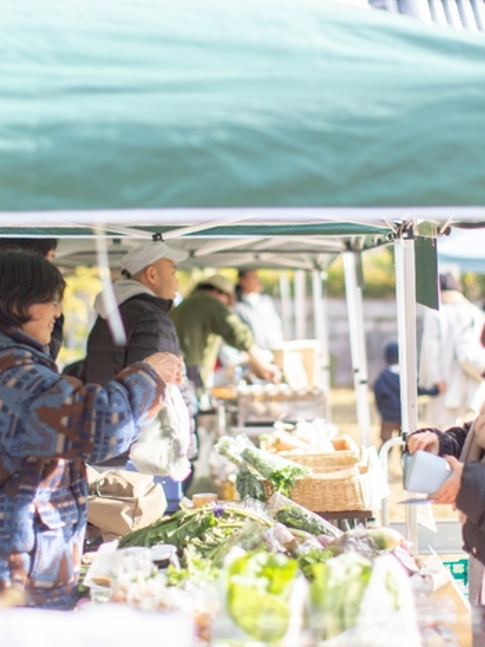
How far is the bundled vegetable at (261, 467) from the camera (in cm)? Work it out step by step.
Edges: (214, 445), (292, 486)
Actual size ≈ 35.9 cm
Size in pixels = √((292 - 214)² + (486 - 445)²) = 88 px
Focal length ≈ 920 px
Depth = focal length × actual size / size in pixels = 920 × 35.9 / 88 = 375.3 cm
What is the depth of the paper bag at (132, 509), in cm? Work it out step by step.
Edges: (87, 504), (167, 504)
Actual size ≈ 30.4 cm
Size in pixels = 167 - 87 = 80 px
Depth = focal length × actual size / size in pixels = 920 × 30.4 / 80 = 349.6 cm
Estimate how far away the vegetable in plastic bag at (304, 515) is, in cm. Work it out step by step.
Edges: (270, 498), (337, 537)
Actual size ≈ 27.2 cm
Size in pixels = √((337 - 270)² + (537 - 498)²) = 78 px
Depth = focal length × actual size / size in pixels = 920 × 27.2 / 78 = 320.8 cm
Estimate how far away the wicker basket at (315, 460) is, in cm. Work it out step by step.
Edges: (285, 458), (353, 441)
Actual size ≈ 30.5 cm
Size in pixels = √((353 - 285)² + (458 - 441)²) = 70 px
Depth = focal length × actual size / size in pixels = 920 × 30.5 / 70 = 400.9 cm
